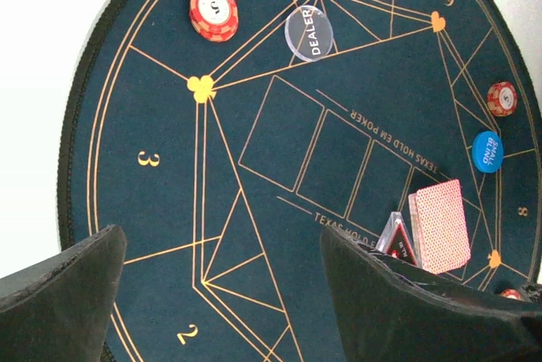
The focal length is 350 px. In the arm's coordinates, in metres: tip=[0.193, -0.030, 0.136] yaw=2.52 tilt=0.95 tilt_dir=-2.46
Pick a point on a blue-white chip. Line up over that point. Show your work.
Blue-white chip: pixel (487, 144)
Where the gripper would land: (161, 219)
Gap right in the image ≈ 0.390 m
Gap up in the image ≈ 0.081 m
Image right, in the arm's axes = (cos(yaw), sin(yaw)) = (cos(2.52), sin(2.52)) = (-0.813, 0.582)
Image up, in the arm's axes = (-sin(yaw), cos(yaw)) = (-0.582, -0.813)
Move = gap right · image right + gap up · image up = 0.390 · (-0.813, 0.582) + 0.081 · (-0.582, -0.813) = (-0.364, 0.161) m
Target = tip + move = (0.193, -0.030) + (-0.364, 0.161) = (-0.171, 0.131) m
Distance to move = √((-0.364)² + 0.161²) = 0.398 m
Lined up to begin with (within 0.02 m)? 0.398 ≥ 0.02, so no
